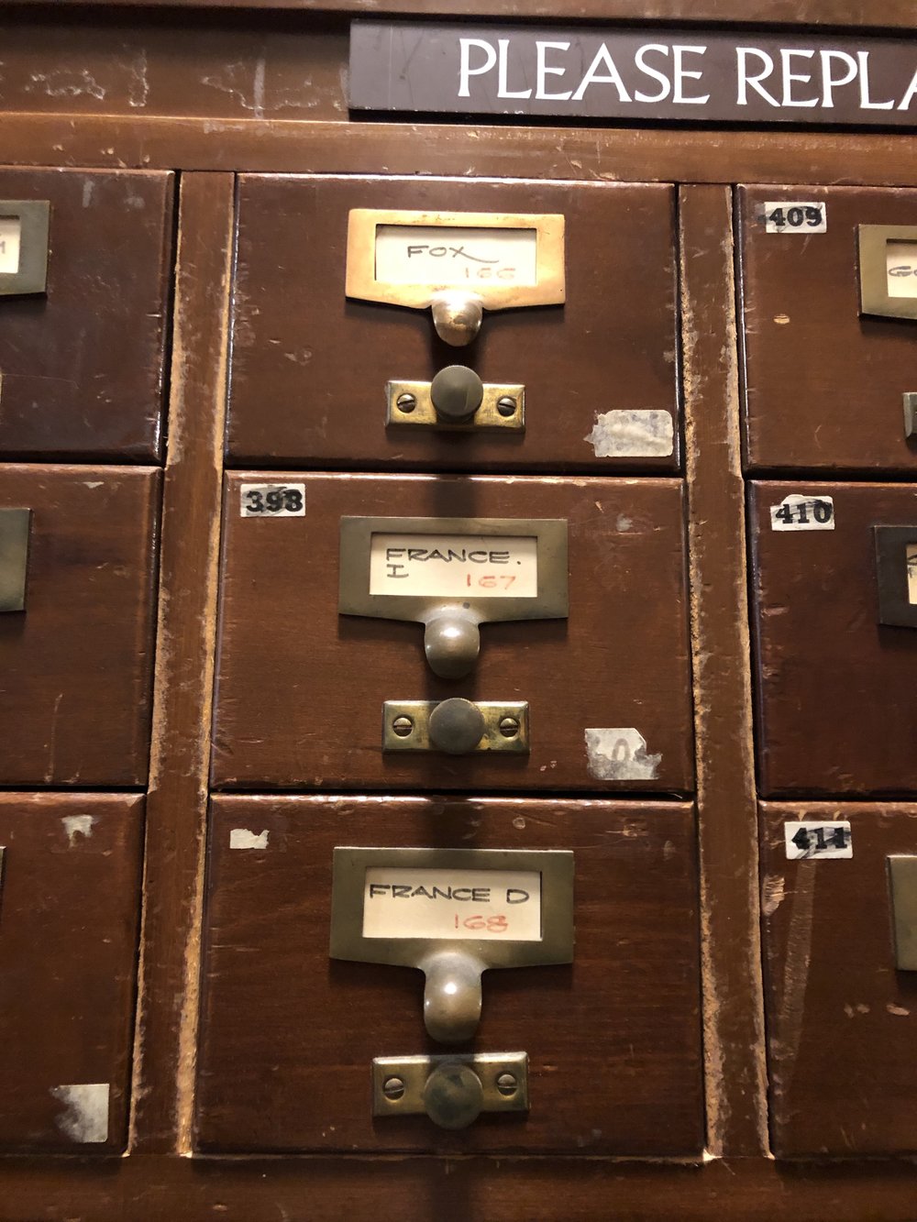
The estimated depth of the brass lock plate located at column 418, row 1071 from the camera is 36.9 cm.
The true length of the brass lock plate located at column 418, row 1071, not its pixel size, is 4.9 cm.
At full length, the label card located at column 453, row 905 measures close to 5.8 cm.
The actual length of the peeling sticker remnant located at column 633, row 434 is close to 3.1 cm.
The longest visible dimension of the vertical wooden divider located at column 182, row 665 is 32.5 cm.
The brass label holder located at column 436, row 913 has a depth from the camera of 37.9 cm.
